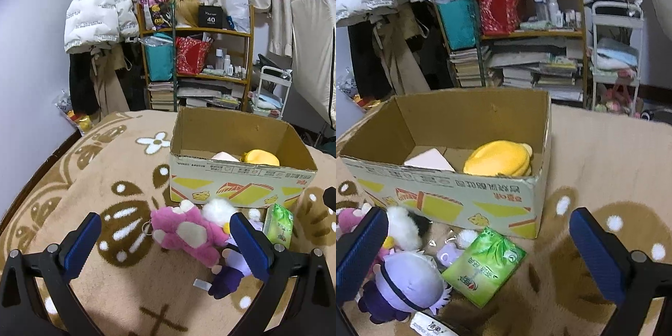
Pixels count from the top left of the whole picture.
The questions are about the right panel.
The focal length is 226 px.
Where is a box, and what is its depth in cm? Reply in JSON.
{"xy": [443, 191], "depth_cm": 21.5}
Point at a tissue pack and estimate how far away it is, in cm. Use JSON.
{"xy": [485, 262], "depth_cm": 20.1}
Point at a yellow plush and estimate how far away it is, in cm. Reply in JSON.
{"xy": [498, 158], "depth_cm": 28.0}
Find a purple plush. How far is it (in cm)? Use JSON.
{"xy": [410, 286], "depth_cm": 18.2}
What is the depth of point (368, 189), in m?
0.286
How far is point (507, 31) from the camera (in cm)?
92.1
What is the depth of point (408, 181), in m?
0.223
